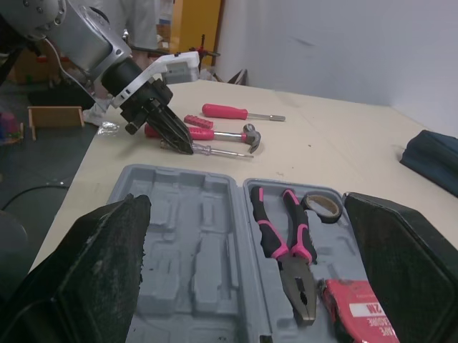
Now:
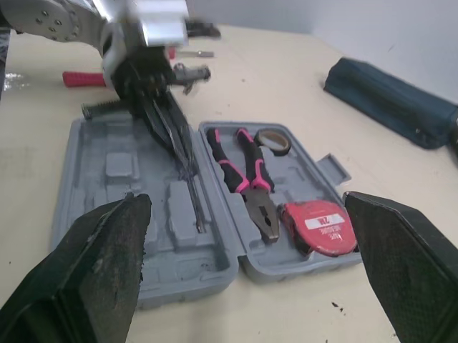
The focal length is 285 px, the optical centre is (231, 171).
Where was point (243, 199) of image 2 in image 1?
[279, 266]
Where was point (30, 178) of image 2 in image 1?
[76, 215]
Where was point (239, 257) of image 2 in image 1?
[262, 337]
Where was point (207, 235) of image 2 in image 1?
[231, 303]
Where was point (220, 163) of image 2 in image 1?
[259, 223]
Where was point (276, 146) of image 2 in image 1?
[325, 212]
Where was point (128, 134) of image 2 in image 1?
[173, 184]
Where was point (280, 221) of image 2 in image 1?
[319, 300]
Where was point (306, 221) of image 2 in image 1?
[351, 305]
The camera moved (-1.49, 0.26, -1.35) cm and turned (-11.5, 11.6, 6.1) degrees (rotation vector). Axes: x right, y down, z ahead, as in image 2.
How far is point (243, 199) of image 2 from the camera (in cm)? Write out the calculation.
Match in image 1: (279, 266)
Lens distortion: small
With the camera's turn undone = (279, 266) rotated by (11.5, -11.6, -6.1) degrees = (226, 202)
Parallax in x = 226 - 243 = -17 px
Pixels from centre = 226 - 231 = -5 px
Depth = (focal length * move right - pixels from centre * move ahead) / parallax = (285 * (-1.49) - (-5) * (-1.35)) / (-17) = (-424.65 - 6.75) / (-17) = -431.4 / (-17) = 25.4 cm
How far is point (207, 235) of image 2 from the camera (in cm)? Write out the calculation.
Match in image 1: (231, 303)
Lens distortion: small
With the camera's turn undone = (231, 303) rotated by (11.5, -11.6, -6.1) degrees = (185, 242)
Parallax in x = 185 - 207 = -22 px
Pixels from centre = 185 - 231 = -46 px
Depth = (focal length * move right - pixels from centre * move ahead) / parallax = (285 * (-1.49) - (-46) * (-1.35)) / (-22) = (-424.65 - 62.1) / (-22) = -486.75 / (-22) = 22.1 cm
